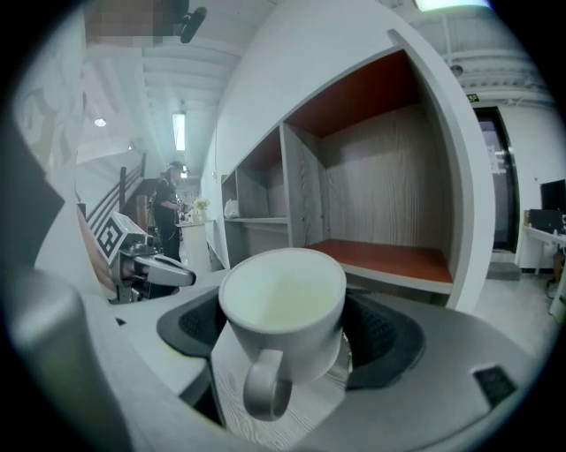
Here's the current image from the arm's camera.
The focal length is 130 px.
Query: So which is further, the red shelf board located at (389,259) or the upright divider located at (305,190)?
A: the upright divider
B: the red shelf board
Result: A
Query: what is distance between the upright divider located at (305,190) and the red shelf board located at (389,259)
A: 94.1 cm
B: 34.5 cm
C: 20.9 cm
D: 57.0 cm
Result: C
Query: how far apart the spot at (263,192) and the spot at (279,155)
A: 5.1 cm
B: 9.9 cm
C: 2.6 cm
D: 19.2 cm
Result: D
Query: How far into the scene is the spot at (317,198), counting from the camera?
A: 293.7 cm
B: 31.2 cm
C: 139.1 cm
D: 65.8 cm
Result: B
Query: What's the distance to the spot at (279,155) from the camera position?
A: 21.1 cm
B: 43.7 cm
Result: B
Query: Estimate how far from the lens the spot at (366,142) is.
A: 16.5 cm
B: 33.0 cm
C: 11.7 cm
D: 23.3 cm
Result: D
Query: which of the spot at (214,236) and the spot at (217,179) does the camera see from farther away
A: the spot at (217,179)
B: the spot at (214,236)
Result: B
